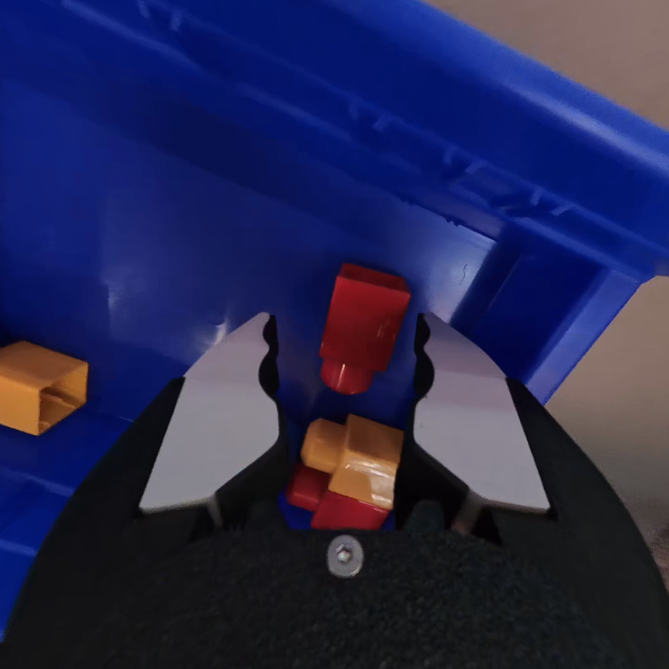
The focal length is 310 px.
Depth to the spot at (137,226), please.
6.3 in from the camera.
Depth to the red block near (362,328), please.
5.2 in from the camera.
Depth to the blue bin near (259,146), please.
5.5 in from the camera.
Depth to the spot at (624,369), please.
6.4 in from the camera.
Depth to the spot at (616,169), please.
2.0 in from the camera.
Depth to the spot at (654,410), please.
6.7 in from the camera.
